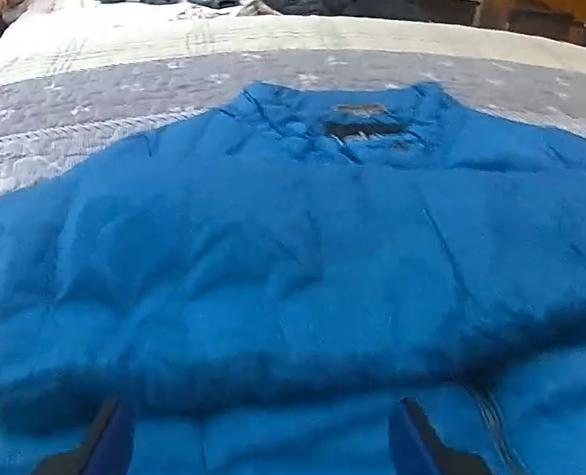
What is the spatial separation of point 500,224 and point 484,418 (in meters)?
0.110

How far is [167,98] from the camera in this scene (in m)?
0.445

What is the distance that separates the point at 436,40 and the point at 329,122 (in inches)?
13.37

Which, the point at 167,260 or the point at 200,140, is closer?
the point at 167,260

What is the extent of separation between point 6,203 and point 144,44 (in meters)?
0.394

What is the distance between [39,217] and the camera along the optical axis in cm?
23.7

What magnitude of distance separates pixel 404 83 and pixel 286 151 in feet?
0.666

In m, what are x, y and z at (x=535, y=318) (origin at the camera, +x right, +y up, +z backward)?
(0.112, -0.035, -0.210)

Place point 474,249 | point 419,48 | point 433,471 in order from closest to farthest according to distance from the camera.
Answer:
point 433,471
point 474,249
point 419,48

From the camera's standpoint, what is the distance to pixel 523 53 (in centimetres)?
64.0

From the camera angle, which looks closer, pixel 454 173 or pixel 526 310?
pixel 526 310

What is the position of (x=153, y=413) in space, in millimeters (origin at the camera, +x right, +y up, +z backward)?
(-55, -70, -184)

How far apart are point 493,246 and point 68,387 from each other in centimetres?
21.2

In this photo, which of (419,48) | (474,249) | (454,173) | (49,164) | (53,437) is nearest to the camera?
(53,437)

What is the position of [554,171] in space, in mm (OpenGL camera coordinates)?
(191, 52, -328)

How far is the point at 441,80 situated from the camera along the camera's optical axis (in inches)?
19.76

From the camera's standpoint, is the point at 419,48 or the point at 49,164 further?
the point at 419,48

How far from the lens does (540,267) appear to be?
0.230 meters

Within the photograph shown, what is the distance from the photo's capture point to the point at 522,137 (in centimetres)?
37.9

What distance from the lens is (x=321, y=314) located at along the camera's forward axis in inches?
8.33

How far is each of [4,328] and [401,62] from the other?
48.9 centimetres

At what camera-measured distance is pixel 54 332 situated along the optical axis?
0.191 metres

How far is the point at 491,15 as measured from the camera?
2578 millimetres
